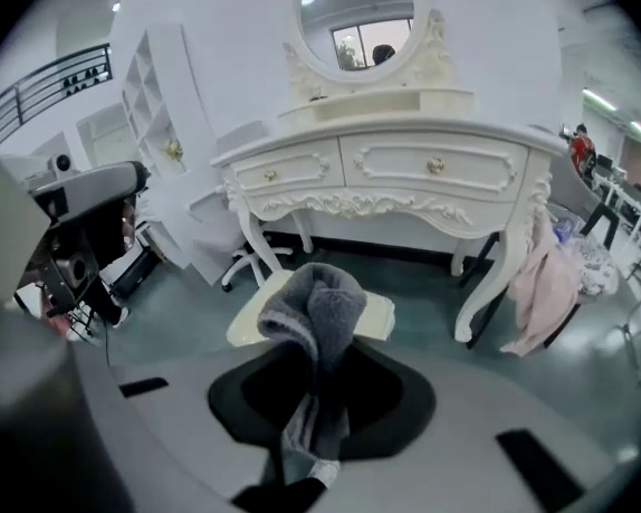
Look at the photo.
- Please estimate how far the spot at [245, 171] lies from the white carved dressing table at pixel [410, 168]. [millimetres] Format: JSON
- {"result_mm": 455}
- Find the depth of the white carved dressing table at pixel [410, 168]. [millimetres] Format: JSON
- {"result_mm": 294}
- the spot at [384, 294] vs the spot at [197, 255], which is further away
Format: JSON
- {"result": "spot at [197, 255]"}
